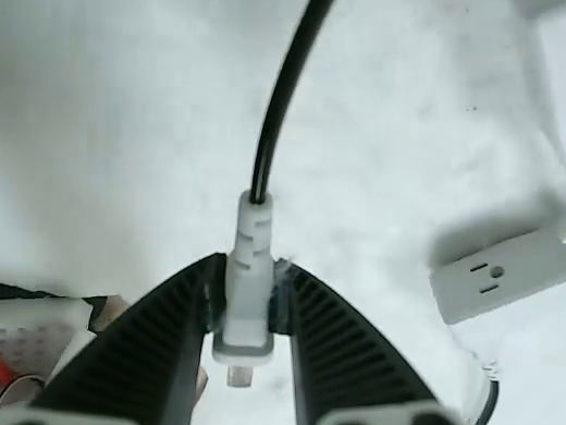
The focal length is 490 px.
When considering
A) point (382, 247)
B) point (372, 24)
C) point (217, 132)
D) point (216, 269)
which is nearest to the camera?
point (216, 269)

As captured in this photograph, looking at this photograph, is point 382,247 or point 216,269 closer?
point 216,269

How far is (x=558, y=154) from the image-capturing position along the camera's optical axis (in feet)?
0.556

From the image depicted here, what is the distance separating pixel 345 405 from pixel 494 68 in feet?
0.400

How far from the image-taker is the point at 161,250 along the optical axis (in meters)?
0.211

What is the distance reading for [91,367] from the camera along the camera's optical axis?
89mm

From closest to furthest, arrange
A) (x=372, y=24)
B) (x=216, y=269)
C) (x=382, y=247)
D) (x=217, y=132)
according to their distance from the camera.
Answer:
(x=216, y=269) → (x=372, y=24) → (x=217, y=132) → (x=382, y=247)

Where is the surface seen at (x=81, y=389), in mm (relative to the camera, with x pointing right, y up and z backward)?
(-34, -30, -84)

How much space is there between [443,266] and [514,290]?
0.101 feet

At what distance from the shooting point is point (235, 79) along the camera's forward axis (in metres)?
0.167

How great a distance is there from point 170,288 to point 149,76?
86mm

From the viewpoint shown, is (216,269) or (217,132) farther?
(217,132)

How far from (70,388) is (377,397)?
0.052 meters

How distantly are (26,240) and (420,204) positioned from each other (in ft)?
0.547

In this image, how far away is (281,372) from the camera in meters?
0.250

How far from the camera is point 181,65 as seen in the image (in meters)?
0.165

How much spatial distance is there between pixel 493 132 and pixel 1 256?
0.210 meters

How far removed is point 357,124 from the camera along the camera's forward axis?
173 mm

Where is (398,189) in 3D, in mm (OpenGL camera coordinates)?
(43, 9, -187)

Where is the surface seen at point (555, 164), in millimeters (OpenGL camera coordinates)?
(94, 17, -177)

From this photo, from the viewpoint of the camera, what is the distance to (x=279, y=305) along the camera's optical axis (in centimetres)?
12.2

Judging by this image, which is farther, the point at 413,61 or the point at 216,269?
the point at 413,61

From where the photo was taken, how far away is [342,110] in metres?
0.171
